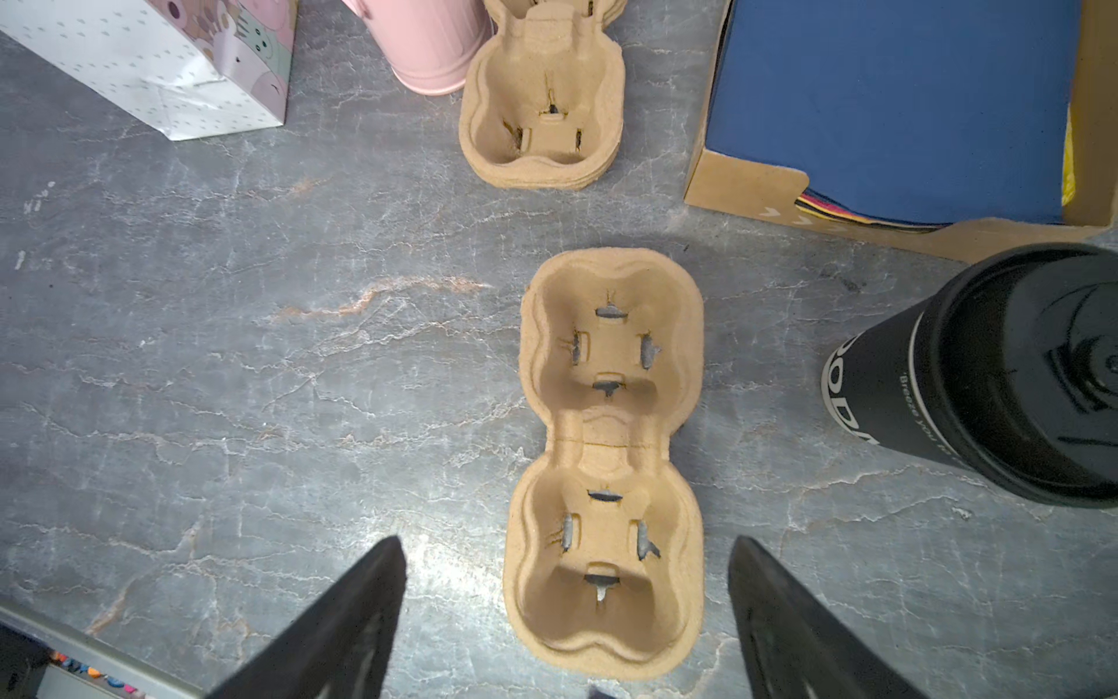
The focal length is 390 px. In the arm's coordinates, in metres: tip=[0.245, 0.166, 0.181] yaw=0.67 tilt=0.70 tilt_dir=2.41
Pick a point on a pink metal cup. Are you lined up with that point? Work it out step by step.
Pink metal cup: at (428, 35)
Going straight down, the gripper lands at: (592, 483)
Offset right in the picture ≈ -0.109 m
Offset up in the picture ≈ 0.283 m
Picture right, in the arm's axes = (cos(yaw), sin(yaw)) = (cos(0.67), sin(0.67)) = (0.784, 0.621)
Picture up, in the arm's axes = (-sin(yaw), cos(yaw)) = (-0.621, 0.784)
Move = offset right * picture right + offset up * picture up = -0.109 * (0.784, 0.621) + 0.283 * (-0.621, 0.784) = (-0.261, 0.154) m
New position = tip + move = (0.245, 0.166) + (-0.261, 0.154) = (-0.016, 0.320) m
Length of the move = sqrt((-0.261)^2 + 0.154^2) = 0.303 m
Lined up (within 0.02 m)? 0.303 >= 0.02, so no
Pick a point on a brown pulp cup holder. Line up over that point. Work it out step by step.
Brown pulp cup holder: at (545, 78)
Going straight down, the gripper lands at: (592, 483)
Offset right in the picture ≈ -0.029 m
Offset up in the picture ≈ 0.252 m
Picture right, in the arm's axes = (cos(yaw), sin(yaw)) = (cos(0.67), sin(0.67)) = (0.784, 0.621)
Picture up, in the arm's axes = (-sin(yaw), cos(yaw)) = (-0.621, 0.784)
Move = offset right * picture right + offset up * picture up = -0.029 * (0.784, 0.621) + 0.252 * (-0.621, 0.784) = (-0.179, 0.180) m
New position = tip + move = (0.245, 0.166) + (-0.179, 0.180) = (0.066, 0.346) m
Length of the move = sqrt((-0.179)^2 + 0.180^2) = 0.254 m
Lined up to begin with (within 0.02 m)? 0.254 >= 0.02, so no
